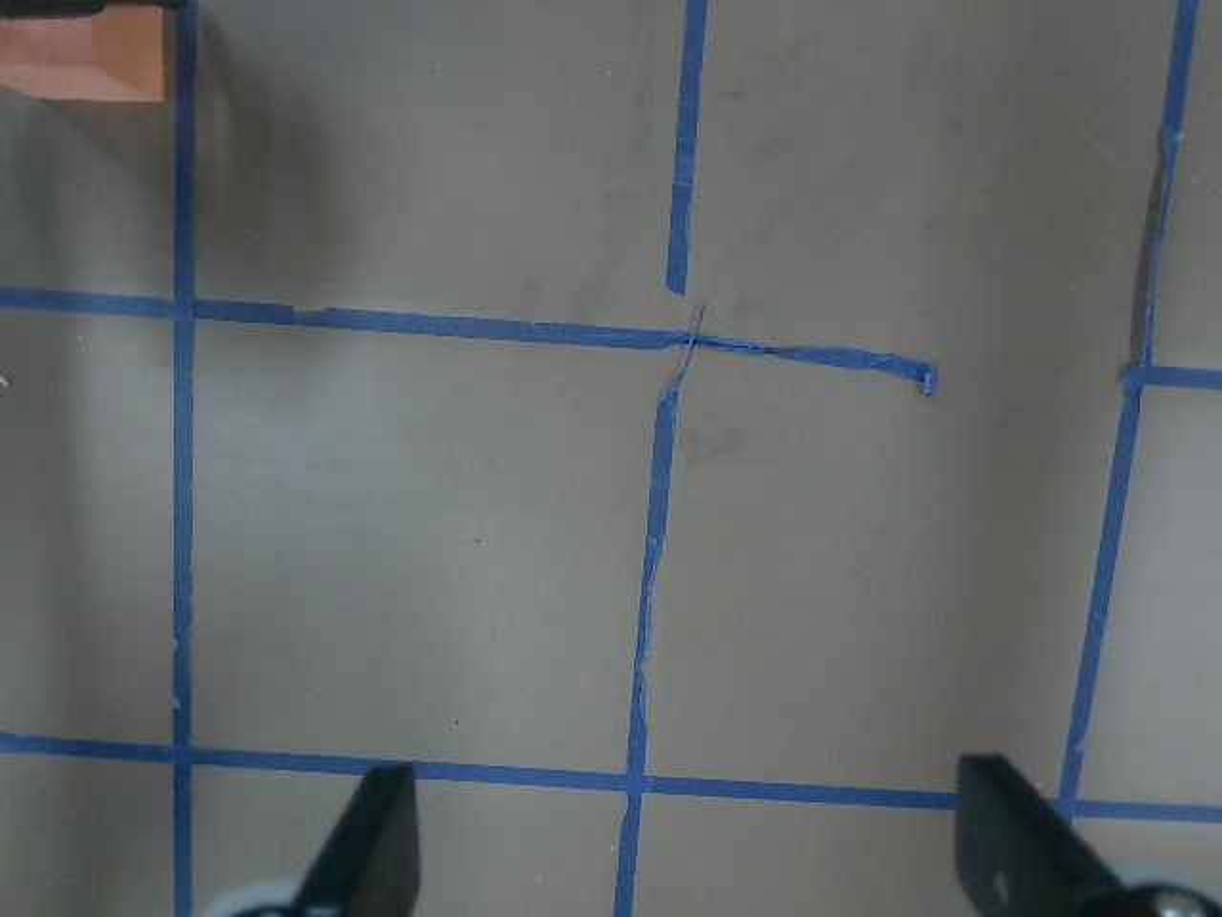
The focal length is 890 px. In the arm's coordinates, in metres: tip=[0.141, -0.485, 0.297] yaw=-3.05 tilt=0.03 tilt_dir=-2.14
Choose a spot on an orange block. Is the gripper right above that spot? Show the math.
Orange block: at (107, 56)
Going straight down, the gripper lands at: (634, 526)
Offset right in the image ≈ -0.221 m
Offset up in the image ≈ 0.217 m
Image right, in the arm's axes = (cos(yaw), sin(yaw)) = (cos(-3.05), sin(-3.05)) = (-0.996, -0.091)
Image up, in the arm's axes = (-sin(yaw), cos(yaw)) = (0.091, -0.996)
Move = offset right × image right + offset up × image up = -0.221 × (-0.996, -0.091) + 0.217 × (0.091, -0.996) = (0.240, -0.196) m
Goal = tip + move = (0.141, -0.485) + (0.240, -0.196) = (0.381, -0.681) m
Distance to move = √(0.240² + (-0.196)²) = 0.310 m
Lined up (within 0.02 m)? 0.310 ≥ 0.02, so no
